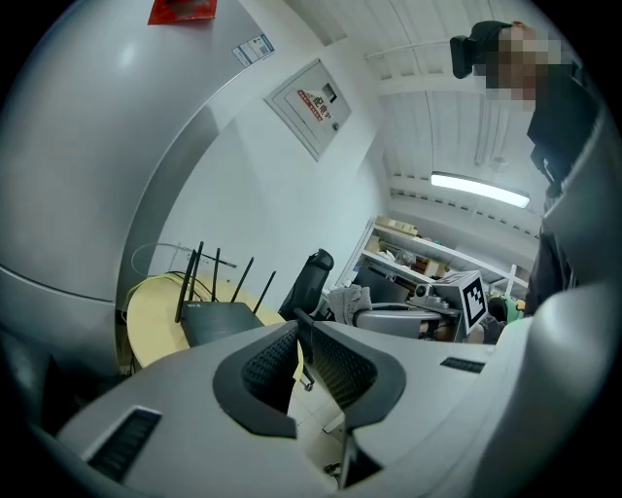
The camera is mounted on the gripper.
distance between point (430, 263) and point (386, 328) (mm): 2318
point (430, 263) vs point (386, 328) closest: point (386, 328)
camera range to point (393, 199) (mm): 2513
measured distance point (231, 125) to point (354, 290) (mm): 787
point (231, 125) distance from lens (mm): 497
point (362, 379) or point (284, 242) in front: point (362, 379)
